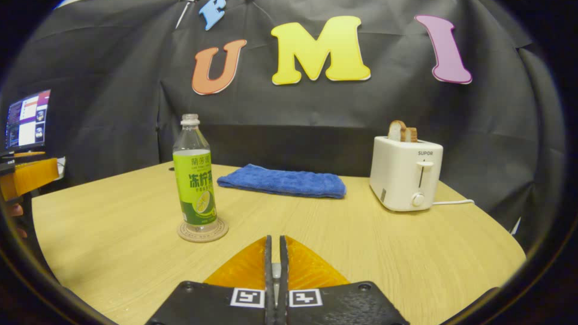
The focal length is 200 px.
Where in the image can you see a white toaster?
(406, 174)

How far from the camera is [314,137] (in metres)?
0.63

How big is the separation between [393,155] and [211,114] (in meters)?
0.71

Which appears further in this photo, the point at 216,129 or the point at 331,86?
the point at 216,129

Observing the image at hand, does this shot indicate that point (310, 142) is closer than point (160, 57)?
Yes

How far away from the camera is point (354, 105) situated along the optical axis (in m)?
0.56

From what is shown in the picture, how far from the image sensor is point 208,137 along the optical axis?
78.5 cm

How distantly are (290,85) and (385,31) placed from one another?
434mm

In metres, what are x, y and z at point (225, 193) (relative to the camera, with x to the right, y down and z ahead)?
(-0.166, 0.095, 0.473)

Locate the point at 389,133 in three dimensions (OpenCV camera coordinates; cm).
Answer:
(29.0, -9.1, 48.8)

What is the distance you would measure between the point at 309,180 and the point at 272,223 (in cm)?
22.8

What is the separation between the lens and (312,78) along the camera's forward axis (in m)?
0.59

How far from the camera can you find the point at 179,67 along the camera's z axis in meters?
0.78

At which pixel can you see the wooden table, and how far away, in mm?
(133, 244), 202 mm

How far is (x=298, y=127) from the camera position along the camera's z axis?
0.64m

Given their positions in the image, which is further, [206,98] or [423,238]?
[206,98]

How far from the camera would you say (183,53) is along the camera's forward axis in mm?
772

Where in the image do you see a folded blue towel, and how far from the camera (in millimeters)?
(282, 181), 527 millimeters

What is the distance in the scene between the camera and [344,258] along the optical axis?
234 millimetres

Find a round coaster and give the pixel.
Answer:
(202, 231)

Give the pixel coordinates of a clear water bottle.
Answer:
[195, 174]

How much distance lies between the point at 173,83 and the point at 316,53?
29.80 inches
